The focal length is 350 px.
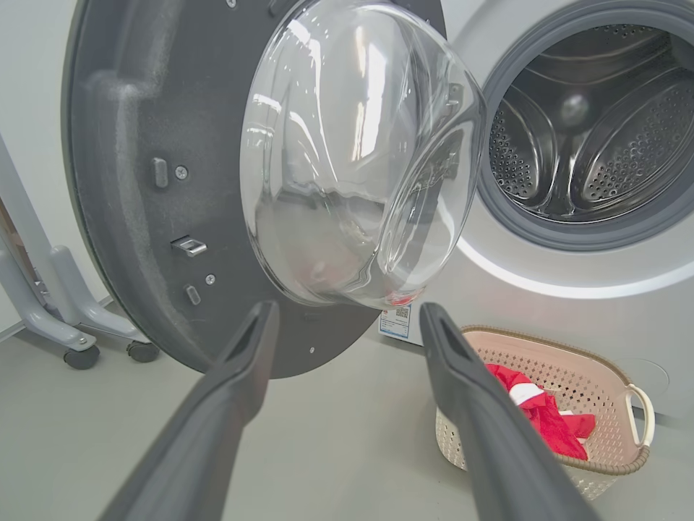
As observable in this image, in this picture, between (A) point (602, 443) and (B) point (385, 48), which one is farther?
(A) point (602, 443)

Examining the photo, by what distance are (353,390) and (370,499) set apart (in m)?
0.195

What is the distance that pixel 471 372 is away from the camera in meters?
0.073

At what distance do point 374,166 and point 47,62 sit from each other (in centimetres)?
68.4

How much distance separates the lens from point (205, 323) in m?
0.239

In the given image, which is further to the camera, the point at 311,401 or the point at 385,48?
the point at 311,401

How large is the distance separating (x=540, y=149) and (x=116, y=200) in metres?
0.853

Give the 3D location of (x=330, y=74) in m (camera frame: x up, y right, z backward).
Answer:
(0.125, -0.011, -0.243)

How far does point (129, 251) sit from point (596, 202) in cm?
85.8

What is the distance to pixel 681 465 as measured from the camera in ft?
1.677

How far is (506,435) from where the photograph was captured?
60 millimetres

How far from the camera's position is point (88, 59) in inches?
6.64

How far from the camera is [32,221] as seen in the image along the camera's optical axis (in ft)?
2.196

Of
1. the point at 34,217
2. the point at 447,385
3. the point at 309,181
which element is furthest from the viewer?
the point at 34,217

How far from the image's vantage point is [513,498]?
0.051 m

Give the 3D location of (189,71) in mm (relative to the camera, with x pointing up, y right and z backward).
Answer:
(99, -83, -191)

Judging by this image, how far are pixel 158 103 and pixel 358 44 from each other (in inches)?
5.57

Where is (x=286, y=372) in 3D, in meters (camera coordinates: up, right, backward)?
(-0.107, -0.057, -0.334)

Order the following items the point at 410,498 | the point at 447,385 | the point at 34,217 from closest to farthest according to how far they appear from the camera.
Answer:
the point at 447,385 → the point at 410,498 → the point at 34,217

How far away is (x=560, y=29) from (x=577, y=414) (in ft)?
1.891

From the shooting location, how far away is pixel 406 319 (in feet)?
2.294

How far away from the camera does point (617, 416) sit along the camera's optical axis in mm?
492
